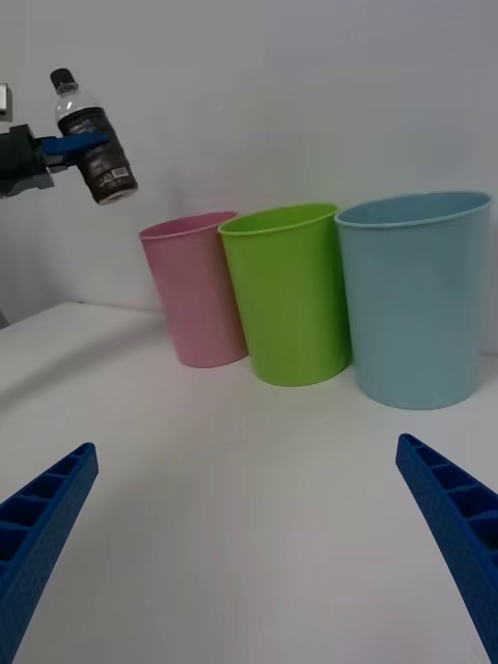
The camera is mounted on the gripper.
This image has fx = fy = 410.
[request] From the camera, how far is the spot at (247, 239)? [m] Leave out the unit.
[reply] 0.474
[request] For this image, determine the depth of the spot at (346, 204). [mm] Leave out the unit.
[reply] 547
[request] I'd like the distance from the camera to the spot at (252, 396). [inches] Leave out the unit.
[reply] 22.3
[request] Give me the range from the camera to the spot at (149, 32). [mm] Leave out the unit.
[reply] 589
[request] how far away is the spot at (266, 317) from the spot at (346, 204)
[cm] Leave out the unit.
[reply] 18.9
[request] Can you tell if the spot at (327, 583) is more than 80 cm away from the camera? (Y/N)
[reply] N.
